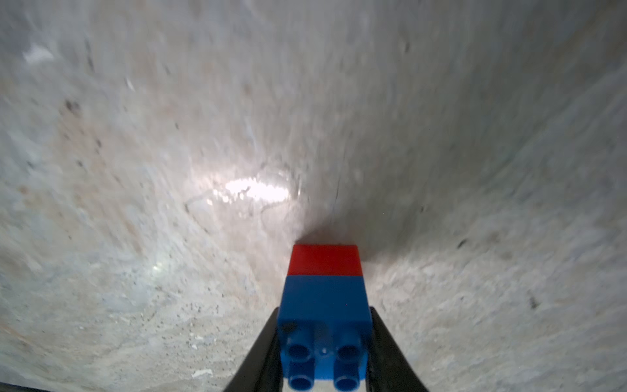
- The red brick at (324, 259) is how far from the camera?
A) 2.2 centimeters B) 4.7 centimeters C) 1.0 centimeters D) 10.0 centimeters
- D
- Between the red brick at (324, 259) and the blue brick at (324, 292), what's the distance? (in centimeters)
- 1.9 centimeters
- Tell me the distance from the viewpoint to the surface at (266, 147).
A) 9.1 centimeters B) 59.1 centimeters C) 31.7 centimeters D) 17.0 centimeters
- A
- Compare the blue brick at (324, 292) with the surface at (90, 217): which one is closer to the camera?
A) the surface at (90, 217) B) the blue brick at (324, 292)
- B
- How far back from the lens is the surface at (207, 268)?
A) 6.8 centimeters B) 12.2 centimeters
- B
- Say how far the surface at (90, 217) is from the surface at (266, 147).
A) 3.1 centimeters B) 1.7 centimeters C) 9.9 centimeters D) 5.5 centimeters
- C
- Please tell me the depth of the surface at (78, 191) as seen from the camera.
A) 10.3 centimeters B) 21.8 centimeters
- A
